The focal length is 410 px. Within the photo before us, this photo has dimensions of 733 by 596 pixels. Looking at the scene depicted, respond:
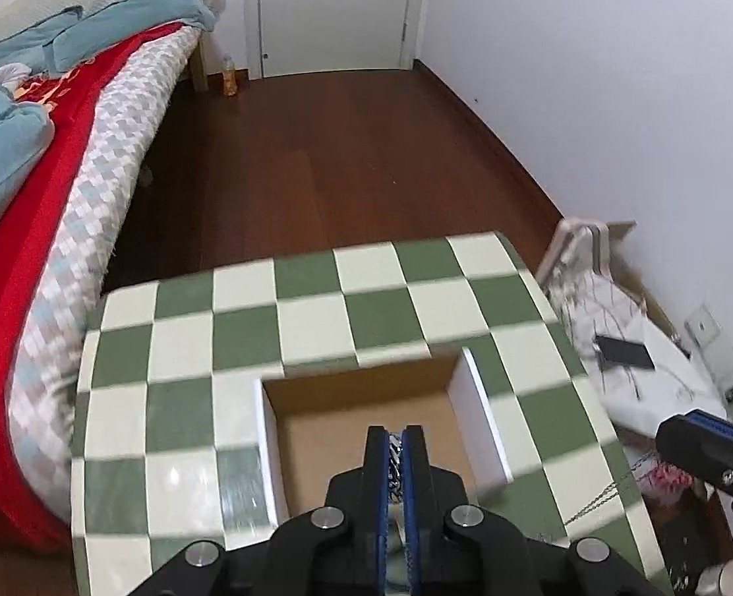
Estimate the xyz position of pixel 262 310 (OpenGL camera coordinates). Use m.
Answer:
(-0.114, -0.013, -0.433)

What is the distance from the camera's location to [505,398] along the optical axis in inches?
14.92

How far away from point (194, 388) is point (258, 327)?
0.310 ft

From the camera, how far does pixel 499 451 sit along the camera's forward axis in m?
0.274

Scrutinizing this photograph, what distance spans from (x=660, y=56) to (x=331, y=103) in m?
1.431

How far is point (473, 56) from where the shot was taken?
4.820 feet

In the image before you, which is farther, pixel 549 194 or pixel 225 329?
pixel 549 194

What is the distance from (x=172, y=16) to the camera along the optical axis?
4.041 ft

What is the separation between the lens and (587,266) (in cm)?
81.7

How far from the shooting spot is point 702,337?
67.2 cm

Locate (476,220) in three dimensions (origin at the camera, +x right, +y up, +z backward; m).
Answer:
(0.348, 0.251, -1.243)

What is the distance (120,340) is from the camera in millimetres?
399

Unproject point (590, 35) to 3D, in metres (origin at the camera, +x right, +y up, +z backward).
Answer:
(0.597, 0.749, -0.820)

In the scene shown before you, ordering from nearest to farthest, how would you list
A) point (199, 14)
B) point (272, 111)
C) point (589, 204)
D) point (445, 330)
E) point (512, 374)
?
point (512, 374), point (445, 330), point (589, 204), point (199, 14), point (272, 111)

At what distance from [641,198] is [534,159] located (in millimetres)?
504

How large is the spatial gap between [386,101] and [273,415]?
5.871 feet

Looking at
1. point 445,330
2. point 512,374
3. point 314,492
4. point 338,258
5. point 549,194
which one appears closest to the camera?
point 314,492

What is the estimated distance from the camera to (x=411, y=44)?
1.970 m

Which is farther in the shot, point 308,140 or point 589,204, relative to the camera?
point 308,140

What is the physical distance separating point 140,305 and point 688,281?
1039mm

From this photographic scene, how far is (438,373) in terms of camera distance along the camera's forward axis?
352 mm

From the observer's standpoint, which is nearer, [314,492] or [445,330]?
[314,492]

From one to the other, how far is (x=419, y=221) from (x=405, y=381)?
0.925m
